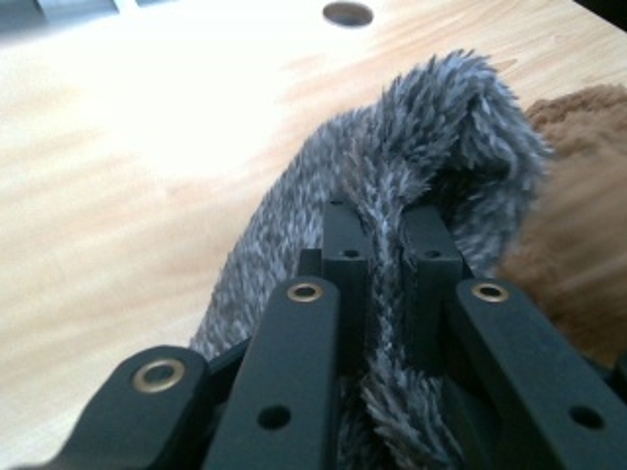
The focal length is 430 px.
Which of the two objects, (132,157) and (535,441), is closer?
(535,441)

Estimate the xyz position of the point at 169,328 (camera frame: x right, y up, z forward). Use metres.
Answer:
(-0.074, -0.048, 0.226)

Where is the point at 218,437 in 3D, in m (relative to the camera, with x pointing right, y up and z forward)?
(-0.011, -0.023, 0.049)

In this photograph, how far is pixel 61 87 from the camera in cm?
33.1

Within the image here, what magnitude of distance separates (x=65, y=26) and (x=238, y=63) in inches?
6.00

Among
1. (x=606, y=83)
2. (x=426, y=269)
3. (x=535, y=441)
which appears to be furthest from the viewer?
(x=606, y=83)

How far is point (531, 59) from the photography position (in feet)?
1.25

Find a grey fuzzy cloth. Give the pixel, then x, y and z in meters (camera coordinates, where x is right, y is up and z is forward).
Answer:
(402, 147), at (0.022, 0.021, 0.102)

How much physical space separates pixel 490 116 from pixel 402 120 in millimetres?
21

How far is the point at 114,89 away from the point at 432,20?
29.5 centimetres

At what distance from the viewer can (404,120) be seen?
101 mm

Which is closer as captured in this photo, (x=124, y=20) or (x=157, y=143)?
(x=157, y=143)

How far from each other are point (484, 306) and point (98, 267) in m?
0.23

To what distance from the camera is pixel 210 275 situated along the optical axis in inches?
9.63

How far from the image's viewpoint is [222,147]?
301 mm

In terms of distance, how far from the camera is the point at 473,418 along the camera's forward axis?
0.213 feet

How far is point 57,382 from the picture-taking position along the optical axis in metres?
0.21

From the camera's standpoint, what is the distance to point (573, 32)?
0.41 m
